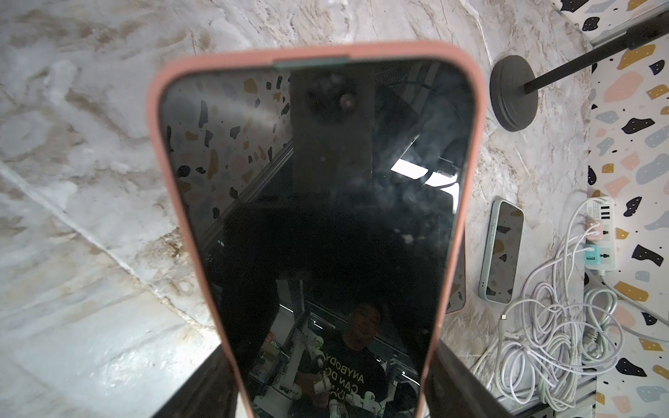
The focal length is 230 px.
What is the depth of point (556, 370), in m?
0.452
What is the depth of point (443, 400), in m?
0.071
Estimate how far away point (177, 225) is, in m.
0.191
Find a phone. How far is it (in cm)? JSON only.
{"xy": [507, 218], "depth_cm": 37.1}
